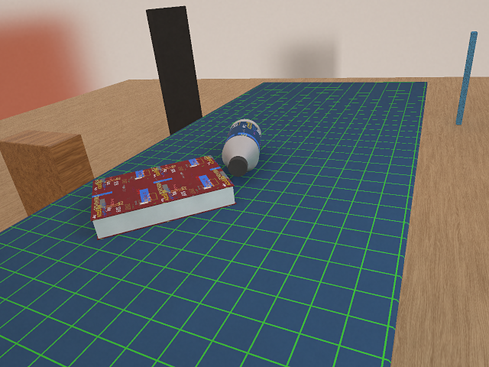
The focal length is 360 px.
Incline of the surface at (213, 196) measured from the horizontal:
90 degrees
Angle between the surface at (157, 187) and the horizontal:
0 degrees
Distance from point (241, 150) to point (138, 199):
0.177 m
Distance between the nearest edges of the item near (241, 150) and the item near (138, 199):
0.009 m
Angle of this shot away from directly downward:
64 degrees
